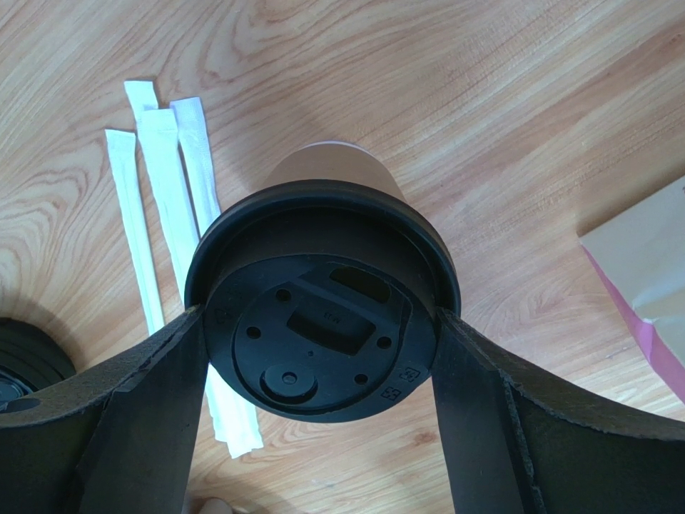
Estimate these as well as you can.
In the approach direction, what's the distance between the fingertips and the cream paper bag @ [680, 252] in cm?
7.3 centimetres in the pointing direction.
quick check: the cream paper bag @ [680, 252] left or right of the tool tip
Right, that's it.
